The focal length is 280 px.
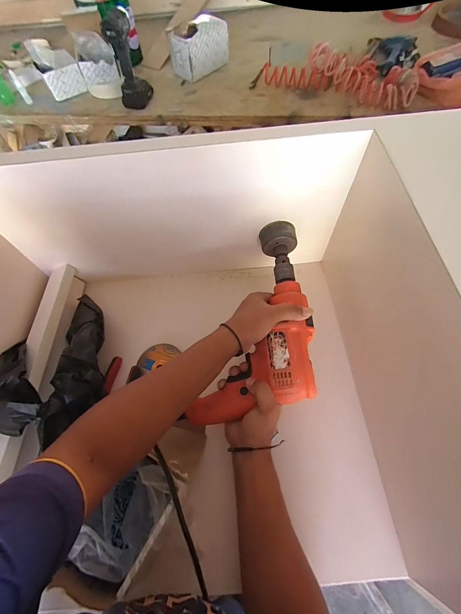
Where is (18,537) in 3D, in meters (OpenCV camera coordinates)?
(-0.150, 0.164, 0.200)

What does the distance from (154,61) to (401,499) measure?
4.865 ft

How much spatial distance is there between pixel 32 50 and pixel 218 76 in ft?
1.940

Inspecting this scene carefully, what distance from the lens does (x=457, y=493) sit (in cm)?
26.3

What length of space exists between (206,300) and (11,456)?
380 mm

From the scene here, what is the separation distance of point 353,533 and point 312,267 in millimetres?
446

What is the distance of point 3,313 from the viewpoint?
456 mm

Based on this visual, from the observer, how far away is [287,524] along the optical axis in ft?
1.156

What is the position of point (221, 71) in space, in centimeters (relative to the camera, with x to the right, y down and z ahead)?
(-3.5, -87.0, 104.0)

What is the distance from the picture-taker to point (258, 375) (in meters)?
0.404

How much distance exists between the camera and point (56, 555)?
216mm

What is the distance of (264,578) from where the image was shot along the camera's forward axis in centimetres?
32.1

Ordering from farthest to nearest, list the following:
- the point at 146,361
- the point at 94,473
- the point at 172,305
the point at 172,305 > the point at 146,361 > the point at 94,473

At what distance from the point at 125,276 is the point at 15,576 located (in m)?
0.476

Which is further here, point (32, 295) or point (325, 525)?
point (32, 295)

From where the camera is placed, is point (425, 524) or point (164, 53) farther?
point (164, 53)

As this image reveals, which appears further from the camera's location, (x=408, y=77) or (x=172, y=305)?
(x=408, y=77)

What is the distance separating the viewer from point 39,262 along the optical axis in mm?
510

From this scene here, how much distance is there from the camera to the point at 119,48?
821 mm

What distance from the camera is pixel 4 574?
183mm

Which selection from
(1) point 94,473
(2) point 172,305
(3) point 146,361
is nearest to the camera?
(1) point 94,473

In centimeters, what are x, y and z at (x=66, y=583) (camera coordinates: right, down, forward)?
(-18.7, 31.6, 32.2)

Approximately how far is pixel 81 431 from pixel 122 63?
1.056m
